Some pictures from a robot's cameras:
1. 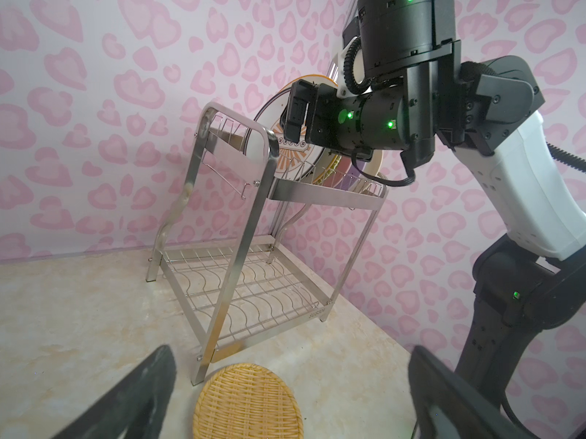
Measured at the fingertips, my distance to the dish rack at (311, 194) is 30.9 centimeters.
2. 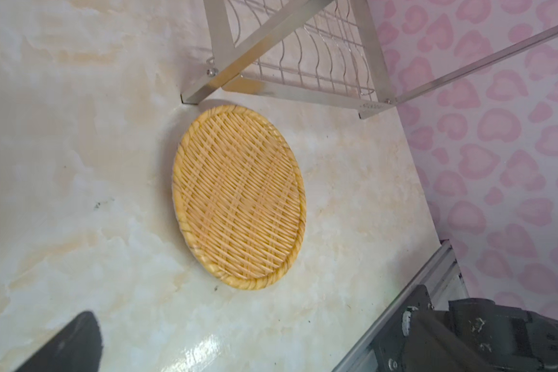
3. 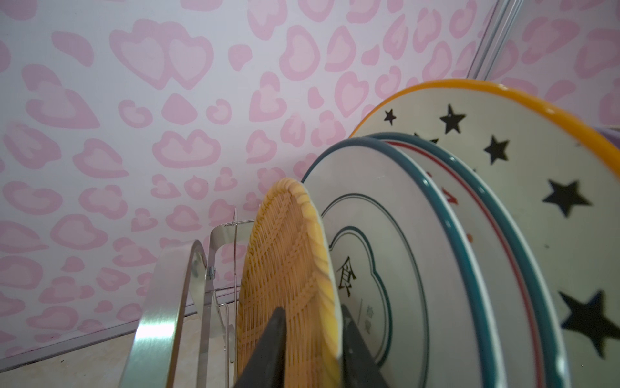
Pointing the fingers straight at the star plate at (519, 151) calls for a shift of 8.9 centimeters to the right and 6.3 centimeters up.
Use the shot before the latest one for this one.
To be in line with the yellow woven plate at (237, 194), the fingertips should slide 1.5 centimeters to the left.
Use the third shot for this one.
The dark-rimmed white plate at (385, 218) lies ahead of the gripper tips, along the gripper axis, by 3.3 centimeters.
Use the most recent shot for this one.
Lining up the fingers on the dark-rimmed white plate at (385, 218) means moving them 4.0 centimeters to the right and 2.7 centimeters up.
